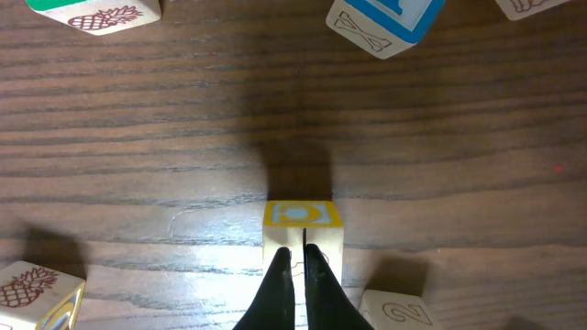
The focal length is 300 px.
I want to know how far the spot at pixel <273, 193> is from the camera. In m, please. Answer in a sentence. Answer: The spot at pixel <273, 193> lies at roughly 0.133 meters from the camera.
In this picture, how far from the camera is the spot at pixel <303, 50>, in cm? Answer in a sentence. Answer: From the lens, the spot at pixel <303, 50> is about 12.2 centimeters away.
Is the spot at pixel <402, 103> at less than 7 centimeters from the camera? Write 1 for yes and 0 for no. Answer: 0
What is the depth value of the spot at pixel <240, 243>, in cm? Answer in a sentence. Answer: The camera sees the spot at pixel <240, 243> at a depth of 13.7 centimeters.
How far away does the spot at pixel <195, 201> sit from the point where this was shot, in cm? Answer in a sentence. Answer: The camera is separated from the spot at pixel <195, 201> by 13.3 centimeters.
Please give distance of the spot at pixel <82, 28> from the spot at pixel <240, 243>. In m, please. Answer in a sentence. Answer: Taking depth into account, the spot at pixel <82, 28> and the spot at pixel <240, 243> are 0.106 meters apart.
